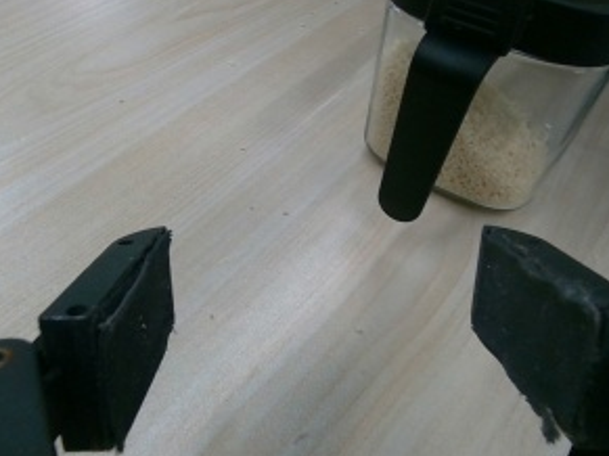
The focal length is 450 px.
The surface at (x=254, y=306) is how far from the camera? Measure in inches. Tell me briefly.
6.0 inches, roughly.
Which is more close to camera, the surface at (x=536, y=335) or the surface at (x=335, y=367)? Tell me briefly.
the surface at (x=536, y=335)
Of the two, the surface at (x=467, y=413) and the surface at (x=84, y=126), which is closest to the camera? Answer in a sentence.
The surface at (x=467, y=413) is nearer.
Under 4.7 inches from the camera, the surface at (x=557, y=191)? Return a boolean.
false
Distance of the surface at (x=42, y=114) from the lens? Measure in inches. Answer in a sentence.
I'd say 8.2 inches.
How far apart, point to point, are the surface at (x=254, y=306) and the surface at (x=42, y=114)? Measure in inches. Tell me briefly.
5.7 inches or so.
